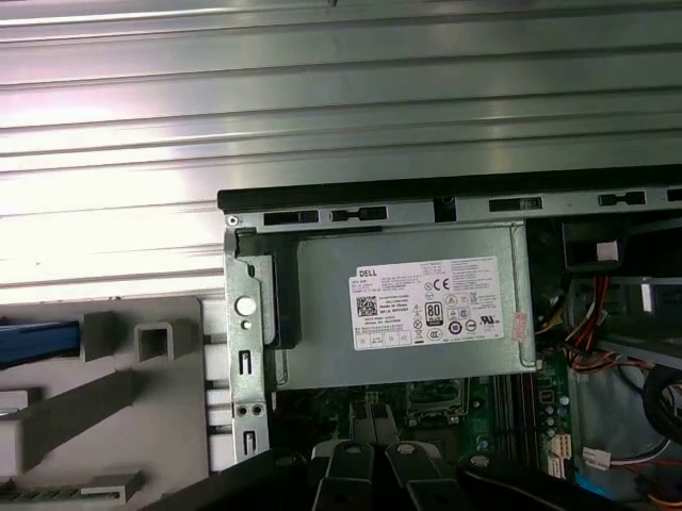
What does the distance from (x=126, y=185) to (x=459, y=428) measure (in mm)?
360

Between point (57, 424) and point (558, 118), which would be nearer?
point (57, 424)

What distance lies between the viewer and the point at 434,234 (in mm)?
216

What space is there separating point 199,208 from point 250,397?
8.92 inches

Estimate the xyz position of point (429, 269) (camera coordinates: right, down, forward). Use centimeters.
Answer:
(4.6, 0.5, 21.6)

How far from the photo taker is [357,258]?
0.707ft

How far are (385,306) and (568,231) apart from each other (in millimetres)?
105

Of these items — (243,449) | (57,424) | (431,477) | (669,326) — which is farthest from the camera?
(669,326)

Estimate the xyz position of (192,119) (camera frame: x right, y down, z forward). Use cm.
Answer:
(-13.4, -12.8, 38.0)

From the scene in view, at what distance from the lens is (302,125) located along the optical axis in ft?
1.25

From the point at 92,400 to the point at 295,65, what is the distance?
1.061 feet

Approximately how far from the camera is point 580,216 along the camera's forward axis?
21.3 centimetres

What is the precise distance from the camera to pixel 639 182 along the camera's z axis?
0.21m

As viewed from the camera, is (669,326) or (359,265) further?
(669,326)

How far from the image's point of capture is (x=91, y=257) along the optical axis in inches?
14.70

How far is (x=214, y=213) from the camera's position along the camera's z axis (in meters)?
0.38

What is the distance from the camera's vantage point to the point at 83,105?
1.244ft
